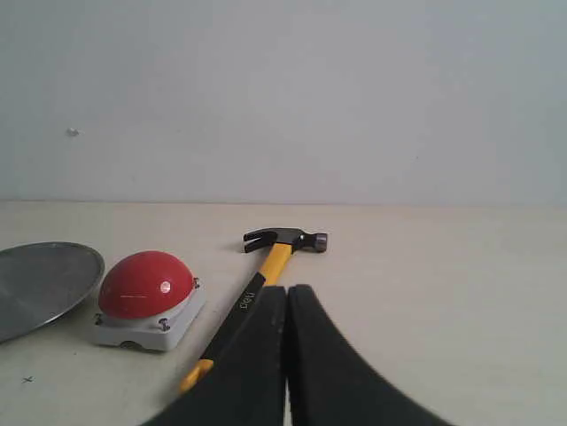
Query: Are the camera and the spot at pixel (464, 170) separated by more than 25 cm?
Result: yes
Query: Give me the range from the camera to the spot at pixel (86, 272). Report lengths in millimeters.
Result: I'd say 444 mm.
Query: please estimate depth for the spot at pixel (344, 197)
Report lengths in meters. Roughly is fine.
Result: 0.64 m.
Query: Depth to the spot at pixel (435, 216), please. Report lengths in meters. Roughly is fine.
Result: Depth: 0.59 m.
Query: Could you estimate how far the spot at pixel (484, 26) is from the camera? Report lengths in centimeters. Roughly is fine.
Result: Depth: 51 cm.
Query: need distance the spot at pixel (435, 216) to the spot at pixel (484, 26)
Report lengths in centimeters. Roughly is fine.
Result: 24 cm
